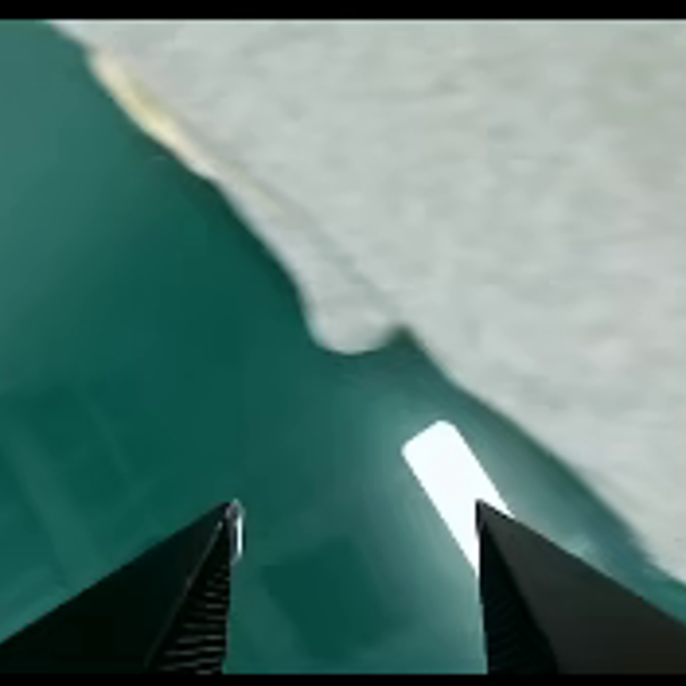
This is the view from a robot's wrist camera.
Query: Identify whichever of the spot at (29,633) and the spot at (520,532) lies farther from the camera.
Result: spot at (520,532)
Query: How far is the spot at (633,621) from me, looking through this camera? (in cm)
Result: 11.6
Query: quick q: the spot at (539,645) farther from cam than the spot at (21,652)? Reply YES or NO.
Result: YES.
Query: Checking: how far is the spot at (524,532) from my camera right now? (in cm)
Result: 15.2
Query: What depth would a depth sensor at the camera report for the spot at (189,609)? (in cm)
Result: 12.9
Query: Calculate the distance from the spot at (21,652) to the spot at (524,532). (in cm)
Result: 8.4
